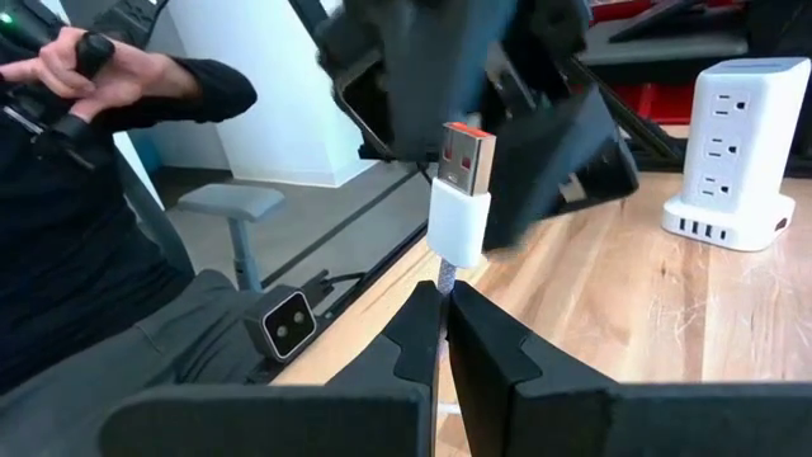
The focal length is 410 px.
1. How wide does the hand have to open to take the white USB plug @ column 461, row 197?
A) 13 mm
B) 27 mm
A
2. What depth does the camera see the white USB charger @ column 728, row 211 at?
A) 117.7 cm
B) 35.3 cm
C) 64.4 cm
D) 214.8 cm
B
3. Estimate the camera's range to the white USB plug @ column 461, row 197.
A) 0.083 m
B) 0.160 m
A
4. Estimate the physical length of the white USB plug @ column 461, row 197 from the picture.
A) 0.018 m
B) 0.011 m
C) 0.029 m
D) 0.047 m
C
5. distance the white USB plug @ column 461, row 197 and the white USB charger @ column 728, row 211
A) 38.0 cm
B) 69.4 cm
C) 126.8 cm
A
